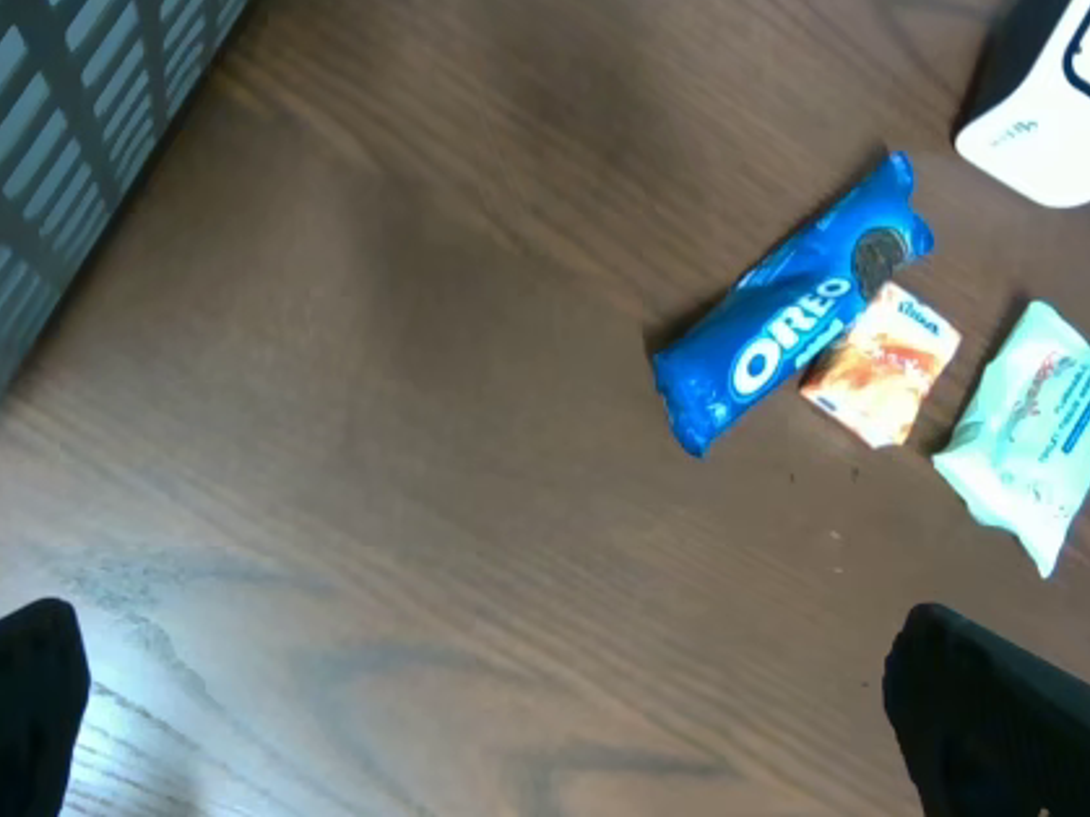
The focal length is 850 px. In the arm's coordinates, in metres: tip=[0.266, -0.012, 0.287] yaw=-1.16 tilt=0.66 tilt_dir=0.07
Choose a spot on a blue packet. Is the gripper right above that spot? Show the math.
Blue packet: at (797, 300)
Going straight down, the gripper lands at: (312, 524)
Offset right in the image ~ 0.226 m
Offset up in the image ~ 0.109 m
Image right, in the arm's axes = (cos(yaw), sin(yaw)) = (cos(-1.16), sin(-1.16)) = (0.399, -0.917)
Image up, in the arm's axes = (-sin(yaw), cos(yaw)) = (0.917, 0.399)
Move = offset right * image right + offset up * image up = 0.226 * (0.399, -0.917) + 0.109 * (0.917, 0.399) = (0.190, -0.164) m
Goal = tip + move = (0.266, -0.012) + (0.190, -0.164) = (0.456, -0.176) m
Distance to move = sqrt(0.190**2 + (-0.164)**2) = 0.251 m
Lined up (within 0.02 m)? 0.251 >= 0.02, so no
